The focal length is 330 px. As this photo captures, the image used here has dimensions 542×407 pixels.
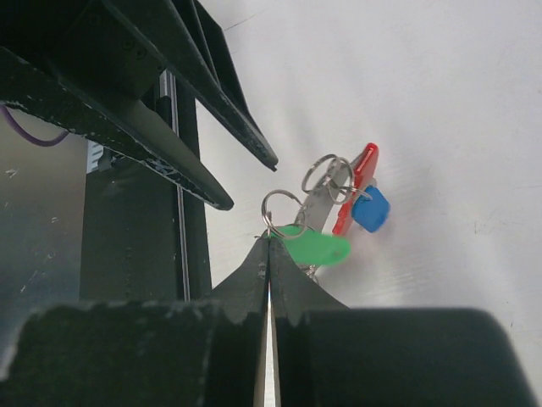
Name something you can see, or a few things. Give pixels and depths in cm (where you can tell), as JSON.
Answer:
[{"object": "blue key", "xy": [370, 209]}, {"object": "green key", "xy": [315, 248], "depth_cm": 15.4}]

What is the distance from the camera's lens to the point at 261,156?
0.449ft

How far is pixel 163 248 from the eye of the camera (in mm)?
341

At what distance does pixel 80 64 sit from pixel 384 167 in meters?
0.235

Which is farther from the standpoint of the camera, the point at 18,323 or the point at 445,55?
the point at 18,323

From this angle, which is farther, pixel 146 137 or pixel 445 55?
pixel 445 55

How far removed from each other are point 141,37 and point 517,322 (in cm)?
26.9

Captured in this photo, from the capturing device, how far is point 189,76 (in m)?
0.116

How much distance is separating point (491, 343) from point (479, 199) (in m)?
0.256

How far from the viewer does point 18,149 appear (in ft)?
1.630

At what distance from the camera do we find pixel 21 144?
0.498 metres

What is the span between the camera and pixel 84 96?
11.1cm

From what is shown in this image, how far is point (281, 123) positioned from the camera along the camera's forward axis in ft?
1.096

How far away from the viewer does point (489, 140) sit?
25.6cm

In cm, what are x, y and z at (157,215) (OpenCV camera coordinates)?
(-12.4, 0.8, 35.6)

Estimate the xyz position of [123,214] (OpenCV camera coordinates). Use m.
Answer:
(-0.169, 0.007, 0.374)

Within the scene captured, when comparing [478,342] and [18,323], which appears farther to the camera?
[18,323]

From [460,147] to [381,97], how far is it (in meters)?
0.082
